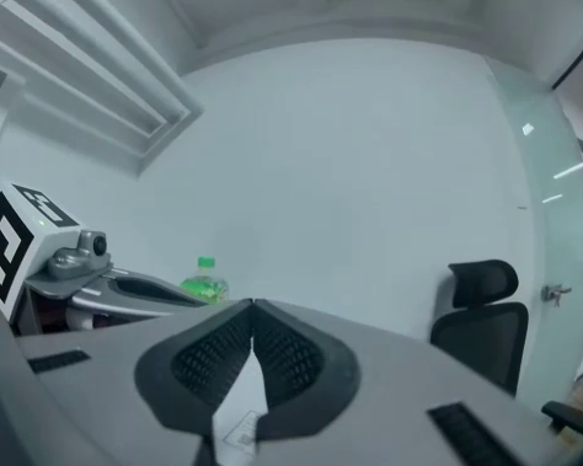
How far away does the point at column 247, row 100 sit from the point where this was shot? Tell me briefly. It's roughly 894mm from the lens.
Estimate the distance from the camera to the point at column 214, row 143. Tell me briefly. Roughly 904mm from the viewpoint.
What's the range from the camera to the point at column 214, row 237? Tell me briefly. It's about 859mm away.
